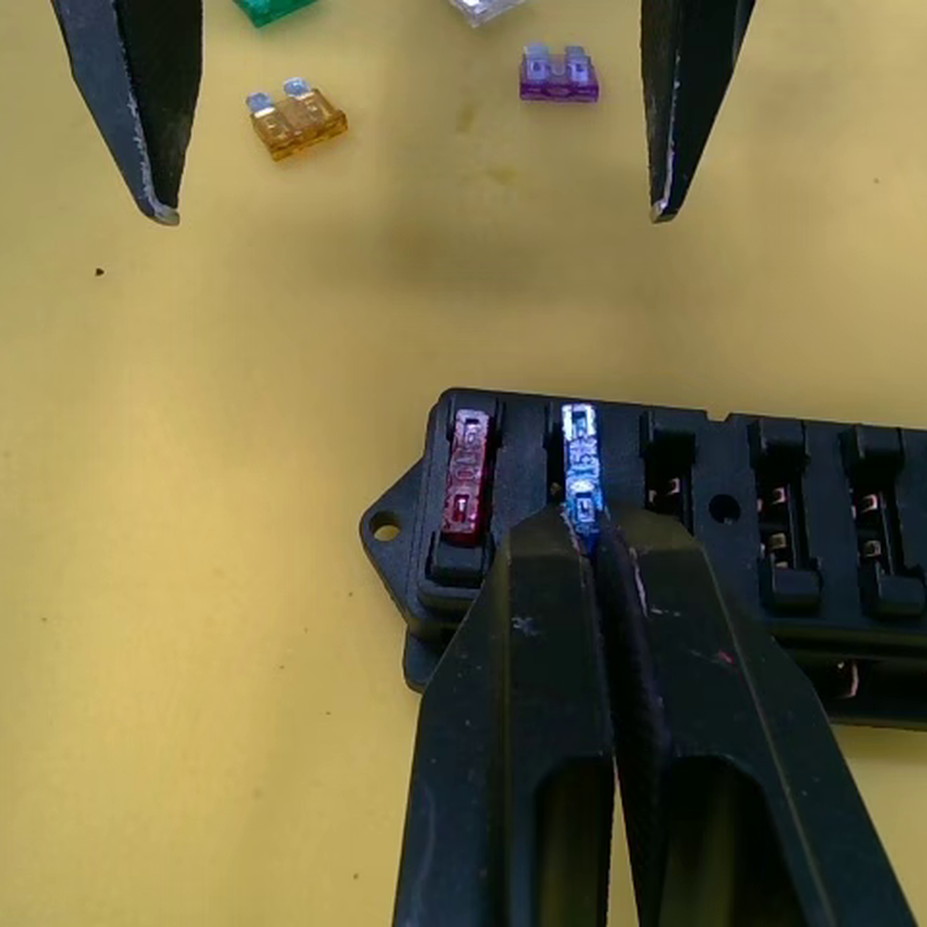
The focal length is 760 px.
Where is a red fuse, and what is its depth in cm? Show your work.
Location: (468, 476)
Edge pixels: (460, 546), (477, 412)
Apparent size = √((477 - 460)² + (546 - 412)²) = 135 px
True size ≈ 2.1 cm
Distance = focal length · true size / apparent size = 760 · 2.1 / 135 = 11.8 cm
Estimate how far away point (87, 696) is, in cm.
11.5
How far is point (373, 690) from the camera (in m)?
0.118
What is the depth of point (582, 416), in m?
0.117
